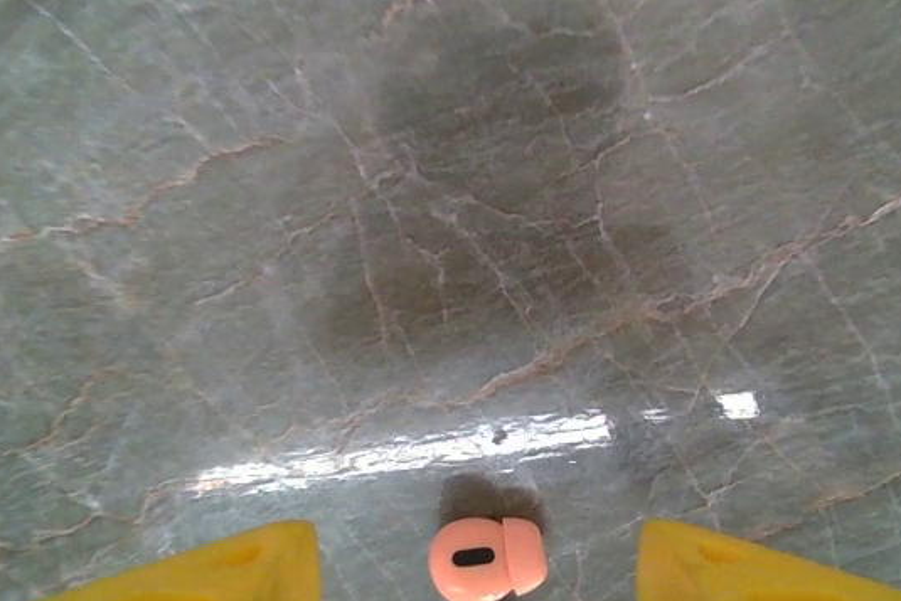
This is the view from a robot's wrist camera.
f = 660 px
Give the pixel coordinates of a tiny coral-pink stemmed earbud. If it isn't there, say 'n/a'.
(485,566)

